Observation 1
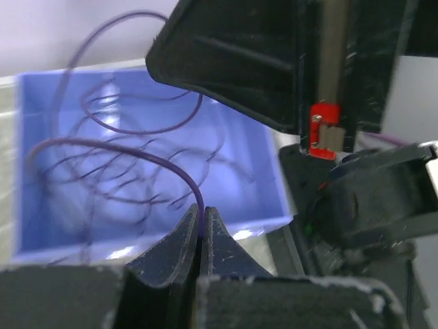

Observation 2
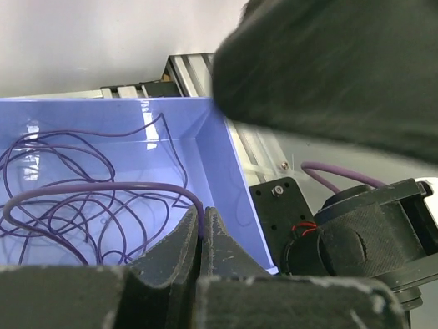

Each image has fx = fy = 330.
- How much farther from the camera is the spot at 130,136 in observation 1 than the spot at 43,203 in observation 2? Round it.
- 3 inches
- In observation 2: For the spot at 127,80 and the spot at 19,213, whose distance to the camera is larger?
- The spot at 127,80
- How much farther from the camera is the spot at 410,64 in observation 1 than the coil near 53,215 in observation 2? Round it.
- 8 inches
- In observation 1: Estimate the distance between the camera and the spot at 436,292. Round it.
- 14 inches
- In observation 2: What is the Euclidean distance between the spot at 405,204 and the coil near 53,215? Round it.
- 11 inches
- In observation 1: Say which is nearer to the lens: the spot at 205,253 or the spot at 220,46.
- The spot at 205,253
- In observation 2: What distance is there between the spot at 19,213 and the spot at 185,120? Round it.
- 7 inches
